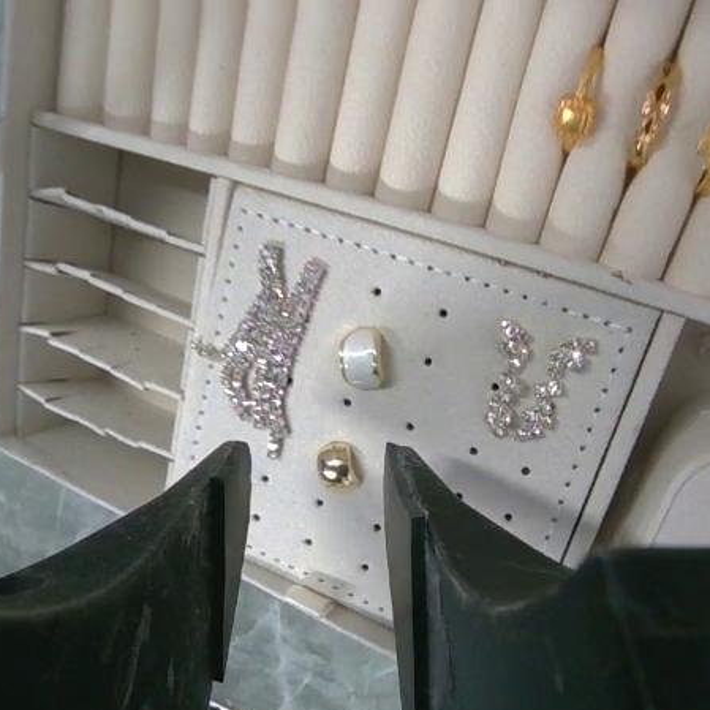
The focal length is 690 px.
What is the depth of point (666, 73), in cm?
13.1
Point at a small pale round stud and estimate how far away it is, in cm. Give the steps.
Location: (361, 347)
Edges: (359, 327), (364, 389)
Apparent span = √((364 - 359)² + (389 - 327)²) = 62 px
Actual span ≈ 1.4 cm
Distance = focal length × actual span / apparent span = 690 × 1.4 / 62 = 15.6 cm
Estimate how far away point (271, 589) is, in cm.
18.1
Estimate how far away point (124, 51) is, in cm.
17.8
